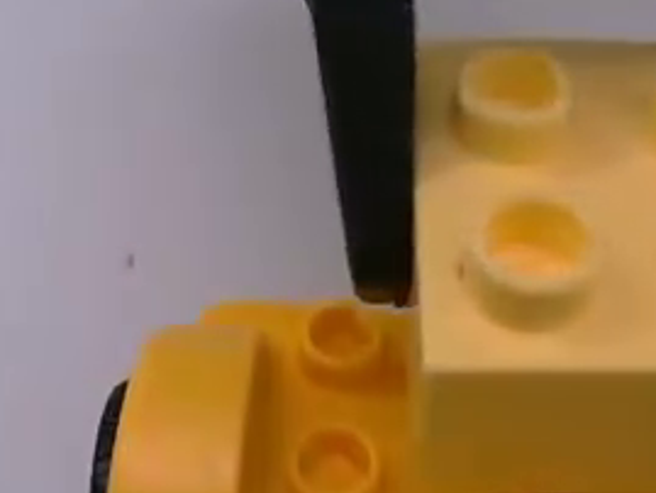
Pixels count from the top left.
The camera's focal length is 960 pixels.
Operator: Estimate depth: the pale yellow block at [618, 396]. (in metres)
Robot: Around 0.067 m
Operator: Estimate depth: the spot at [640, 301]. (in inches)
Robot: Around 2.7 in
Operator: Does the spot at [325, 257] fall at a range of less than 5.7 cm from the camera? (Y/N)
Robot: N
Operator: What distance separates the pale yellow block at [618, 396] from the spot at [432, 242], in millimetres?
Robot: Around 18 mm
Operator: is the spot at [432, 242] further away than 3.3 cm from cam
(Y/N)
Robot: Y
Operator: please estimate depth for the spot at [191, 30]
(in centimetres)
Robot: Around 17.7 cm
